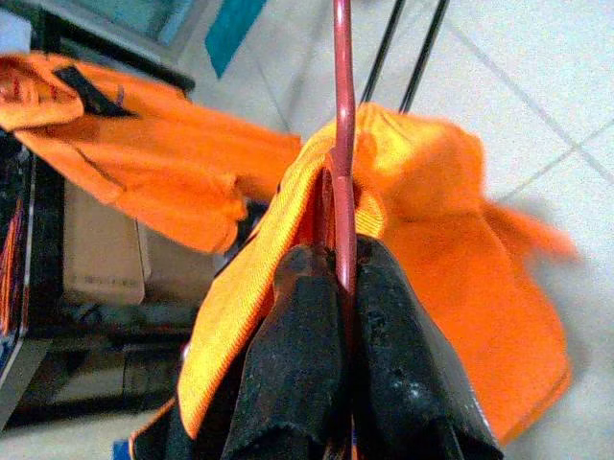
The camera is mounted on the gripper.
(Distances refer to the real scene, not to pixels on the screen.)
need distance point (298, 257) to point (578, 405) ~782 millimeters
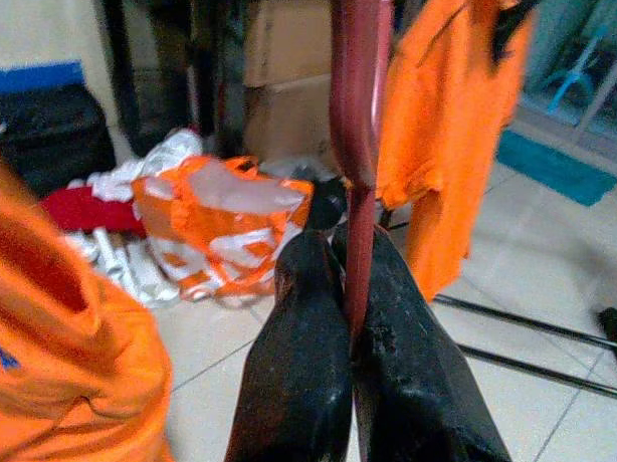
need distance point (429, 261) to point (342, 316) ~712 millimeters
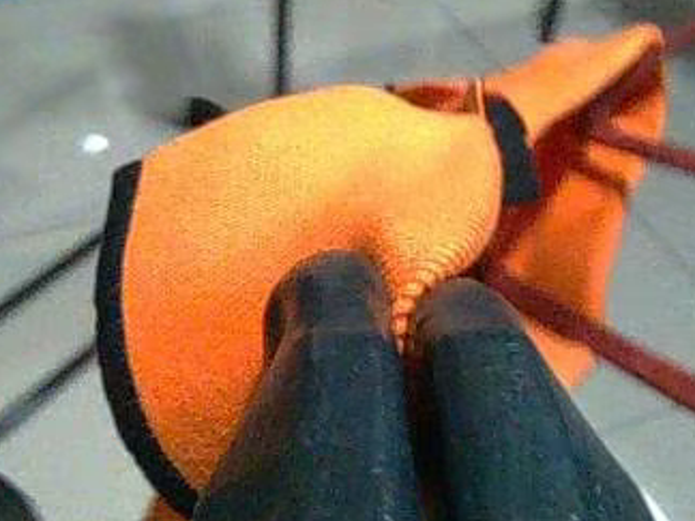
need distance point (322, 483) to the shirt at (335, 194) ~64 millimeters
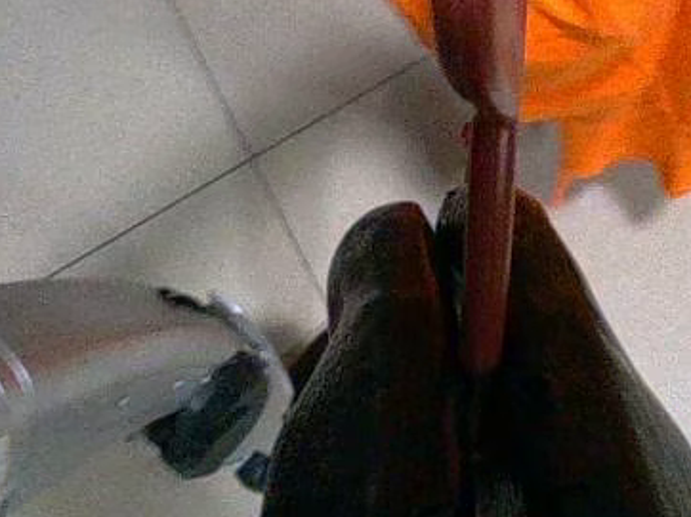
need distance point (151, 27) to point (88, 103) ~121 millimeters
